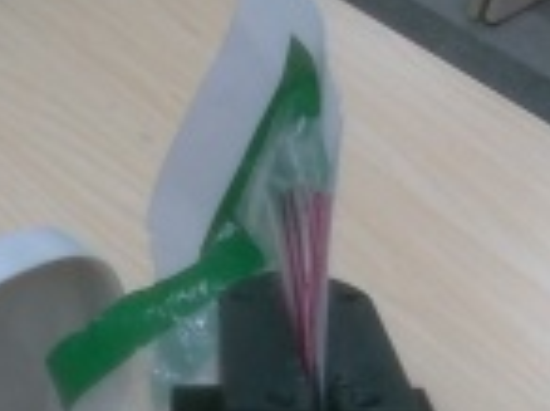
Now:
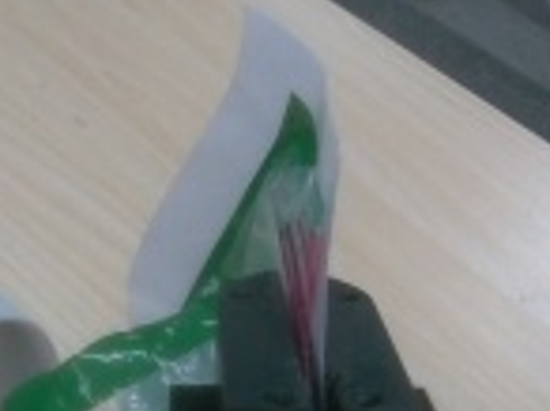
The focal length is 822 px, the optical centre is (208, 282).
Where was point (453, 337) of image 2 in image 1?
[499, 332]
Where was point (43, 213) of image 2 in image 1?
[112, 218]
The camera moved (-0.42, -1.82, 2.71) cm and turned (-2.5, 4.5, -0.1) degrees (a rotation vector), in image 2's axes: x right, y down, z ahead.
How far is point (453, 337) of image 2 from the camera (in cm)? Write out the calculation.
Match in image 1: (499, 332)
Lens distortion: small
With the camera's turn undone = (499, 332) rotated by (2.5, -4.5, 0.1) degrees = (428, 296)
Shift in y = 296 - 337 = -41 px
Pixels from centre = 296 - 282 = 14 px
Depth = (focal length * move down - pixels from centre * move ahead) / shift = (822 * (-1.82) - 14 * 2.71) / (-41) = (-1496.04 - 37.94) / (-41) = -1533.98 / (-41) = 37.4 cm
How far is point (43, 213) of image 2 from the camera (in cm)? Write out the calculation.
Match in image 1: (112, 218)
Lens distortion: small
With the camera's turn undone = (112, 218) rotated by (2.5, -4.5, 0.1) degrees = (45, 181)
Shift in y = 181 - 213 = -32 px
Pixels from centre = 181 - 282 = -101 px
Depth = (focal length * move down - pixels from centre * move ahead) / shift = (822 * (-1.82) - (-101) * 2.71) / (-32) = (-1496.04 - (-273.71)) / (-32) = -1222.33 / (-32) = 38.2 cm
